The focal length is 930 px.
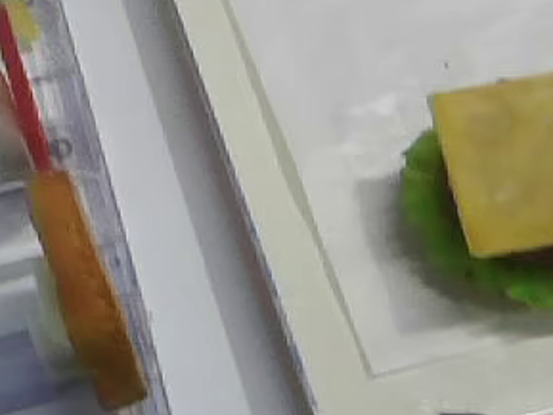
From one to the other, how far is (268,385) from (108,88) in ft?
0.609

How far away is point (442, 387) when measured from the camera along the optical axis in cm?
39.4

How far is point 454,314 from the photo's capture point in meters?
0.412

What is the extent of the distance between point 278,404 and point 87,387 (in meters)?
0.082

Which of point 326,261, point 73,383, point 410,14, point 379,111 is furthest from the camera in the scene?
point 410,14

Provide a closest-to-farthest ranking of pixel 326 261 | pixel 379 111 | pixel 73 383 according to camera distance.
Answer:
1. pixel 73 383
2. pixel 326 261
3. pixel 379 111

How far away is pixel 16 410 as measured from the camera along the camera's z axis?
385 mm

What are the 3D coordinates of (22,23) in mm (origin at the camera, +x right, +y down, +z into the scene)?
(-135, -97, 495)

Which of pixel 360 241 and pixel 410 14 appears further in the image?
pixel 410 14

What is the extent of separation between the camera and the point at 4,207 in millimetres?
443

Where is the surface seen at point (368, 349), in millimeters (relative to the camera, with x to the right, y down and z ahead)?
(39, 61, 403)

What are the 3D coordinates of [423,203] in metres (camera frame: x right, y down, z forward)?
(0.064, -0.001, 0.419)

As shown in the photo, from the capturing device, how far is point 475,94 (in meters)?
0.420

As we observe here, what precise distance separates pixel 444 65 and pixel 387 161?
0.223 ft

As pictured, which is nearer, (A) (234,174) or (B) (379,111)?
(A) (234,174)

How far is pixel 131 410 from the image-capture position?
0.386m

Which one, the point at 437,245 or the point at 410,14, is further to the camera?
the point at 410,14

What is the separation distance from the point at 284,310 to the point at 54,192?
0.361 ft

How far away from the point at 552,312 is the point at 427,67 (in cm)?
14.6

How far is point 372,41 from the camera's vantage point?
1.648 ft

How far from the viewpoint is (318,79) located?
0.487m

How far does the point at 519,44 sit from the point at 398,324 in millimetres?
176

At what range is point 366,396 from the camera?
39.1 centimetres
